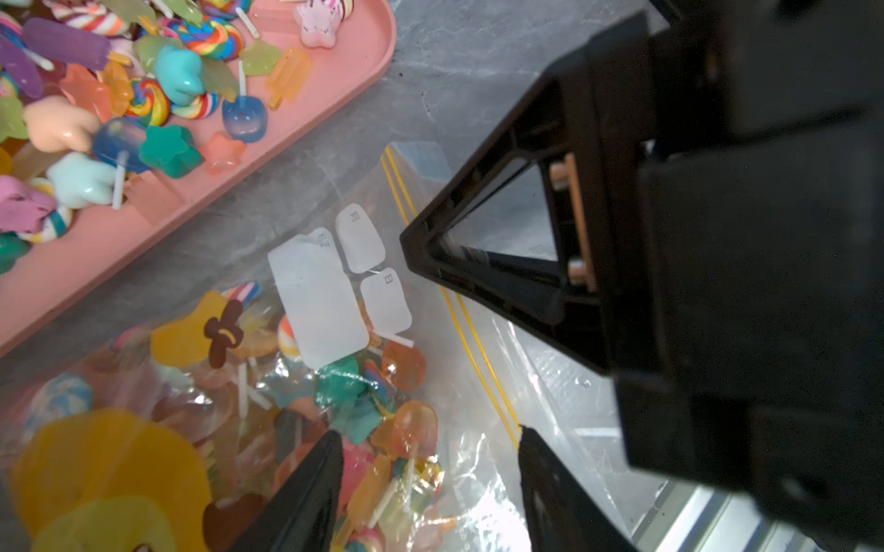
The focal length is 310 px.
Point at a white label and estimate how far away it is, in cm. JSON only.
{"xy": [388, 311], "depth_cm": 14.2}
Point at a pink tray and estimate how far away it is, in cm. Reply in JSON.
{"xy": [66, 267], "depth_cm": 13.8}
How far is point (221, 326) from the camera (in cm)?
11.9
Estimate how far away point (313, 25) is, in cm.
16.2
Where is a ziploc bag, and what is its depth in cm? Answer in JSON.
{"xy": [152, 447], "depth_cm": 10.3}
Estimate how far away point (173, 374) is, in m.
0.112
